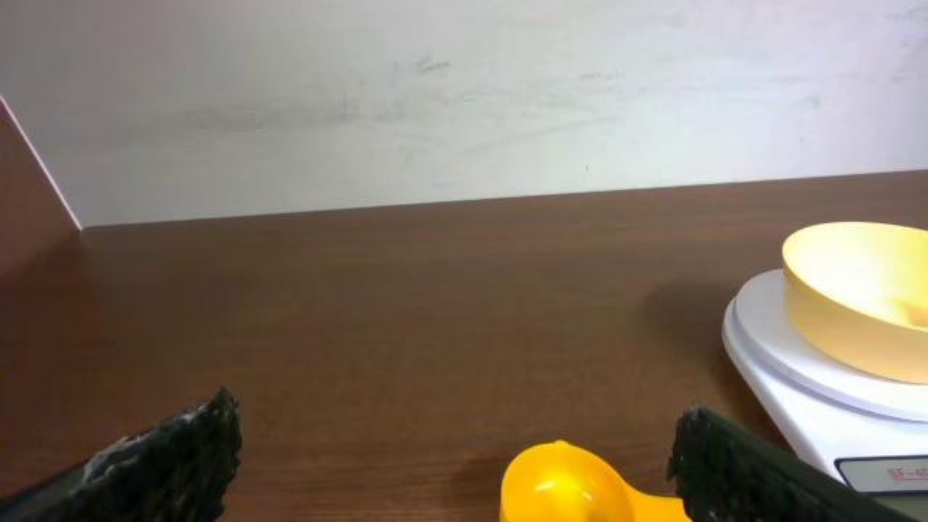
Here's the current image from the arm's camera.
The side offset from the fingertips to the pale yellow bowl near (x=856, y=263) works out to 26.9 cm to the right.
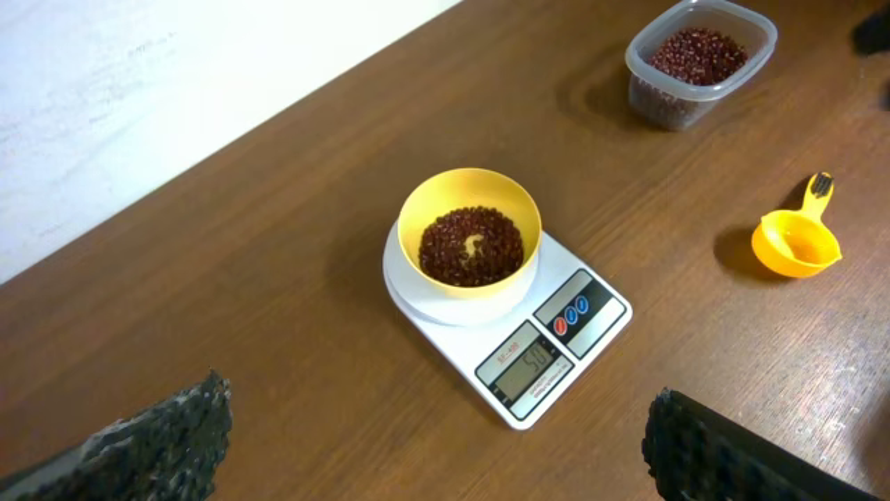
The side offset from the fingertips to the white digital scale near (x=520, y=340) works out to 6.4 cm to the right.
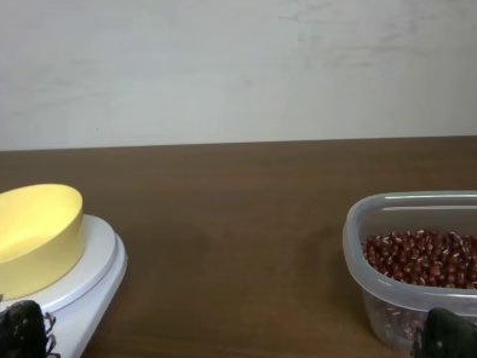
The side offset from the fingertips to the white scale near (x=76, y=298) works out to 13.0 cm to the left.
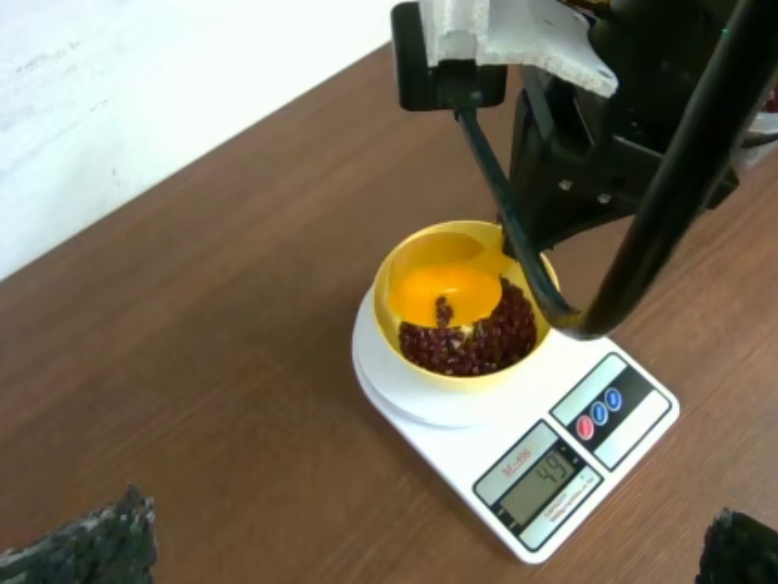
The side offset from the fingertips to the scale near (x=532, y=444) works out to 6.2 cm to the right.
